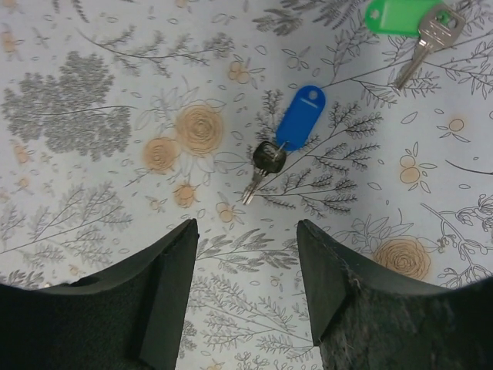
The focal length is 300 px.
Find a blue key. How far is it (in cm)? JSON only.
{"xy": [303, 112], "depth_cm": 21.1}
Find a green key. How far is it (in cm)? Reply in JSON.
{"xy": [390, 17], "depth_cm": 19.1}
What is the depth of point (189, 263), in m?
0.132
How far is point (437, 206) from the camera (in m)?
0.208
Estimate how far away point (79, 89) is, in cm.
25.1
